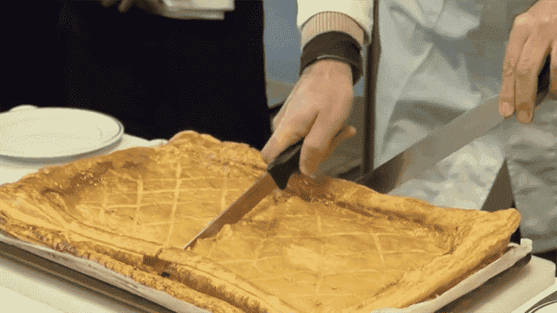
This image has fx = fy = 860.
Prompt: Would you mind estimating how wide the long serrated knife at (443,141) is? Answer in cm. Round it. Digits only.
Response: 3

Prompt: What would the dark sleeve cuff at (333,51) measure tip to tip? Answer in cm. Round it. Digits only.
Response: 8

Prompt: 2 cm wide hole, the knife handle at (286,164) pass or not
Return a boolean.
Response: False

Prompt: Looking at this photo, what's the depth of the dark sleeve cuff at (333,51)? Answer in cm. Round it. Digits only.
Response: 113

